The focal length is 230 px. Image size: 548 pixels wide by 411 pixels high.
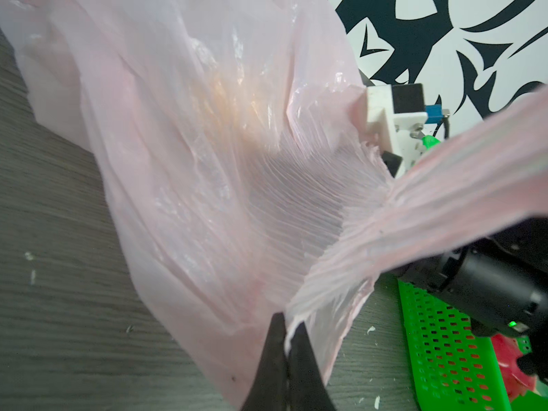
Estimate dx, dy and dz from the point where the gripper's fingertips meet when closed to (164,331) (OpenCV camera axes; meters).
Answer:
(-0.075, 0.029, 0.059)

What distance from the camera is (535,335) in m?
0.15

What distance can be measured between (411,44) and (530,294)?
602mm

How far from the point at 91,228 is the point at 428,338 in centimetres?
33.9

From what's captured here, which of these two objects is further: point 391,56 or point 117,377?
point 391,56

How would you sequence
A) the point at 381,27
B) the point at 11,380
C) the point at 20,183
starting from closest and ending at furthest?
the point at 11,380 → the point at 20,183 → the point at 381,27

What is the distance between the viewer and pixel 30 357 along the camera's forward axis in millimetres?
120

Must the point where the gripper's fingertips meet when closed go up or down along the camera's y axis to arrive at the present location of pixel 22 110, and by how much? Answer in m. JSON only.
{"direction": "up", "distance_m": 0.104}

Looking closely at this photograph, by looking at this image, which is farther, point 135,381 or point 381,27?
point 381,27

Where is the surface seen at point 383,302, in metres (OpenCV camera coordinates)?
(0.140, 0.115, 0.292)

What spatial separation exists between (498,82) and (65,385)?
0.95 m

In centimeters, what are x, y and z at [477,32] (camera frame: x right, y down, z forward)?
(47.4, -37.8, 50.7)

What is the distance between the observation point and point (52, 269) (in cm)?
13.4

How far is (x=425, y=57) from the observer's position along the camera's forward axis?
55.5cm

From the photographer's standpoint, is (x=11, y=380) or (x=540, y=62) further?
(x=540, y=62)

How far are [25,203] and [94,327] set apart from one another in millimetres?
78

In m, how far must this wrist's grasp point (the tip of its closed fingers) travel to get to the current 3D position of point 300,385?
0.03

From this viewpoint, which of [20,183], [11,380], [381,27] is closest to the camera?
[11,380]

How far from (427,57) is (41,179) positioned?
2.455 ft

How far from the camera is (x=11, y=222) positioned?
13.2 cm

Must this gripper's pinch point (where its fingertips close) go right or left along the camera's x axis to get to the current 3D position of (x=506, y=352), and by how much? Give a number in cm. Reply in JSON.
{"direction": "right", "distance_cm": 24.5}

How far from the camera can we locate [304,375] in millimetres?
66

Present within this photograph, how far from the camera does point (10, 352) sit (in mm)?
117

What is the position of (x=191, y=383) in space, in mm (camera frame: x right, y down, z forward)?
(-53, 107, 153)

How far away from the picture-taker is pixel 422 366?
0.26 m

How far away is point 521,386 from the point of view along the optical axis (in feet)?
0.78

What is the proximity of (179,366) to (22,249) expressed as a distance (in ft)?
0.36
